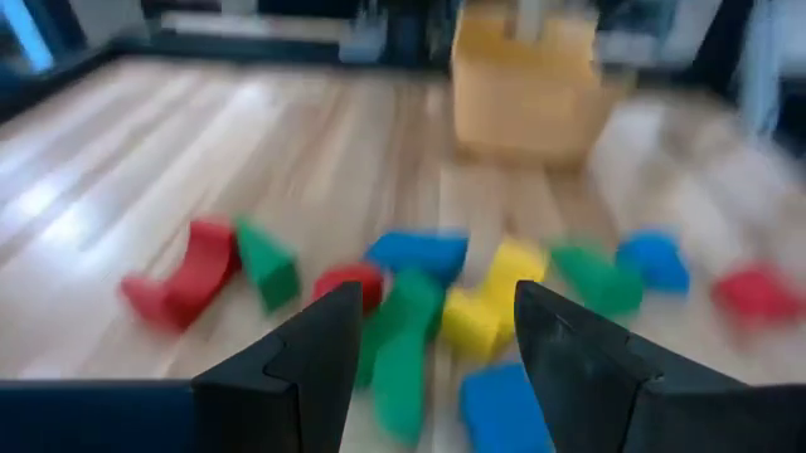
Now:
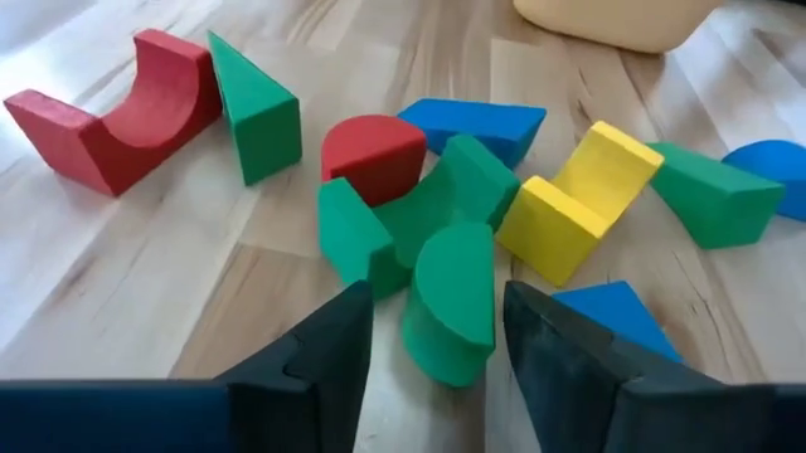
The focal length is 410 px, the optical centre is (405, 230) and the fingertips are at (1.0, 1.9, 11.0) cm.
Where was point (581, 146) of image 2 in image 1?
[493, 262]
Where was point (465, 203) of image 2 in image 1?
[408, 318]
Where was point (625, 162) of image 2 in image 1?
[523, 273]
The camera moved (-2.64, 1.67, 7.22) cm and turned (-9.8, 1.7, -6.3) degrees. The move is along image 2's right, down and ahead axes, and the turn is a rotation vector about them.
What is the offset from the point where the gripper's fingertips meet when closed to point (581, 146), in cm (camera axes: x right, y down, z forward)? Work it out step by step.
In image 1: (493, 262)
Lens distortion: small
With the camera's turn undone = (493, 262) rotated by (9.8, -1.7, 6.3) degrees = (480, 201)
Parallax in x = 480 − 581 = -101 px
Pixels from centre = 480 − 405 = 75 px
Depth = (focal length × move right − pixels from centre × move ahead) ÷ parallax = (410 × (-2.64) − 75 × 7.22) ÷ (-101) = (-1082.4 − 541.5) ÷ (-101) = -1623.9 ÷ (-101) = 16.1 cm
Right of the camera = (x − centre x) × depth ÷ focal length = (581 − 405) × 16.1 ÷ 410 = 6.9 cm
Down from the camera = (y − centre y) × depth ÷ focal length = (146 − 230) × 16.1 ÷ 410 = -3.3 cm
From the fingertips = (right, down, depth) − fingertips = (6.9, -3.3, 16.1) − (1.0, 1.9, 11.0) = (5.9, -5.2, 5.1) cm
Between the fingers? no
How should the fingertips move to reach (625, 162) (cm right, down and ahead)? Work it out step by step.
In image 1: (523, 273)
Lens distortion: small
With the camera's turn undone = (523, 273) rotated by (9.8, -1.7, 6.3) degrees = (508, 215)
Parallax in x = 508 − 625 = -117 px
Pixels from centre = 508 − 405 = 103 px
Depth = (focal length × move right − pixels from centre × move ahead) ÷ parallax = (410 × (-2.64) − 103 × 7.22) ÷ (-117) = (-1082.4 − 743.66) ÷ (-117) = -1826.06 ÷ (-117) = 15.6 cm
Right of the camera = (x − centre x) × depth ÷ focal length = (625 − 405) × 15.6 ÷ 410 = 8.4 cm
Down from the camera = (y − centre y) × depth ÷ focal length = (162 − 230) × 15.6 ÷ 410 = -2.6 cm
From the fingertips = (right, down, depth) − fingertips = (8.4, -2.6, 15.6) − (1.0, 1.9, 11.0) = (7.4, -4.5, 4.6) cm
Between the fingers? no
